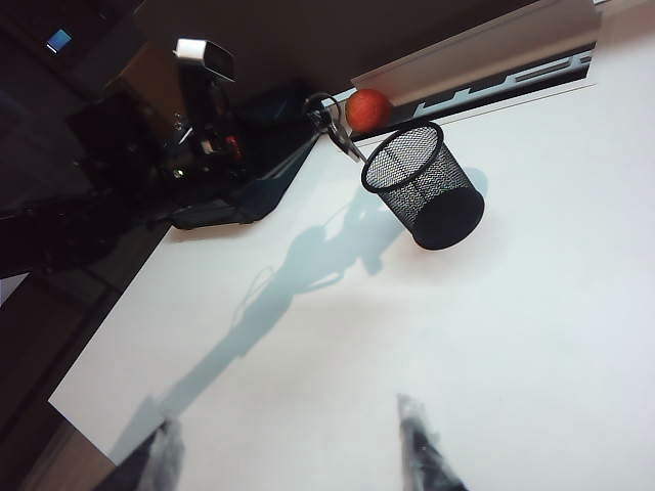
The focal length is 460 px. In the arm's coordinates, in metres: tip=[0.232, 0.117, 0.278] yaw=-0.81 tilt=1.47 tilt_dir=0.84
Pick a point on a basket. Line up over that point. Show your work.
Basket: pixel (421, 187)
Going straight down, the gripper lands: below the picture
Gap right in the picture: about -0.018 m
Gap up in the picture: about 0.321 m
Picture right, in the arm's axes = (cos(yaw), sin(yaw)) = (cos(-0.81), sin(-0.81)) = (0.689, -0.724)
Picture up, in the arm's axes = (-sin(yaw), cos(yaw)) = (0.724, 0.689)
Move = gap right * picture right + gap up * picture up = -0.018 * (0.689, -0.724) + 0.321 * (0.724, 0.689) = (0.220, 0.234) m
New position = tip + move = (0.232, 0.117) + (0.220, 0.234) = (0.452, 0.351) m
Length of the move = sqrt(0.220^2 + 0.234^2) = 0.321 m
Already lined up (within 0.02 m)? 0.321 >= 0.02, so no
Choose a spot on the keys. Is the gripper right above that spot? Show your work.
Keys: pixel (333, 121)
Going straight down, the gripper lands: below the picture
Gap right in the picture: about -0.049 m
Gap up in the picture: about 0.337 m
Picture right, in the arm's axes = (cos(yaw), sin(yaw)) = (cos(-0.81), sin(-0.81)) = (0.689, -0.724)
Picture up, in the arm's axes = (-sin(yaw), cos(yaw)) = (0.724, 0.689)
Move = gap right * picture right + gap up * picture up = -0.049 * (0.689, -0.724) + 0.337 * (0.724, 0.689) = (0.210, 0.268) m
New position = tip + move = (0.232, 0.117) + (0.210, 0.268) = (0.442, 0.385) m
Length of the move = sqrt(0.210^2 + 0.268^2) = 0.340 m
Lined up (within 0.02 m)? 0.340 >= 0.02, so no
